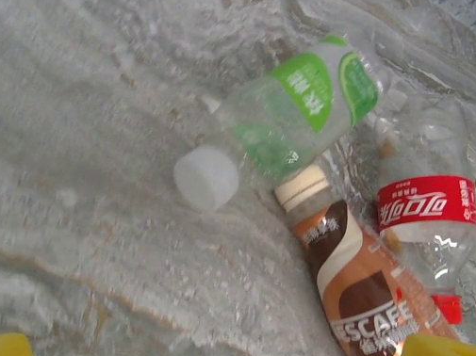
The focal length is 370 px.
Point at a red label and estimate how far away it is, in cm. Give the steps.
Position in the image: (438, 197)
Opposite edges: (425, 176), (428, 221)
Apparent span = sqrt((428 - 425)^2 + (221 - 176)^2) = 45 px
True span ≈ 3.0 cm
Distance = focal length * true span / apparent span = 370 * 3.0 / 45 = 24.7 cm
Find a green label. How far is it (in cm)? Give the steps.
Position in the image: (303, 74)
Opposite edges: (290, 59), (330, 110)
Apparent span = sqrt((330 - 290)^2 + (110 - 59)^2) = 65 px
True span ≈ 3.7 cm
Distance = focal length * true span / apparent span = 370 * 3.7 / 65 = 21.1 cm
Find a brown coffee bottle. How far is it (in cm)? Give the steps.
Position in the image: (376, 304)
Opposite edges: (330, 325), (411, 272)
Apparent span = sqrt((411 - 330)^2 + (325 - 272)^2) = 97 px
True span ≈ 5.6 cm
Distance = focal length * true span / apparent span = 370 * 5.6 / 97 = 21.4 cm
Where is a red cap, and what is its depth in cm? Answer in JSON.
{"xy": [449, 304], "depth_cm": 23.1}
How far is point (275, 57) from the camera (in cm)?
28.0
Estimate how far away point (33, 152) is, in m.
0.189
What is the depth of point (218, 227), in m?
0.224
